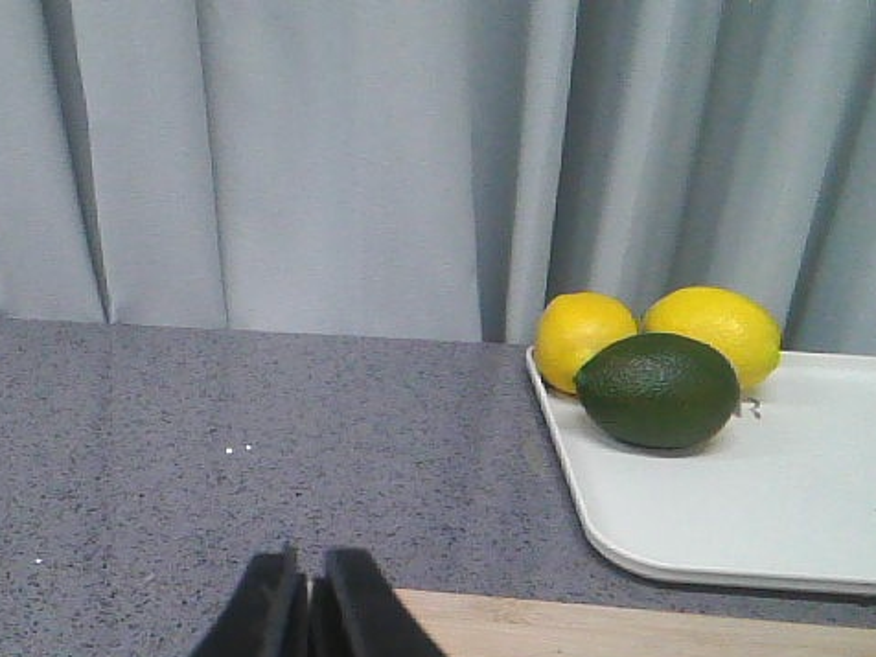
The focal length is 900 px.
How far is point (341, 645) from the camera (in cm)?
9.8
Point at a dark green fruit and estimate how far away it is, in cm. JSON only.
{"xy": [661, 391], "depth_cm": 49.4}
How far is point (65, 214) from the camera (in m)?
0.635
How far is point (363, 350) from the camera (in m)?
0.653
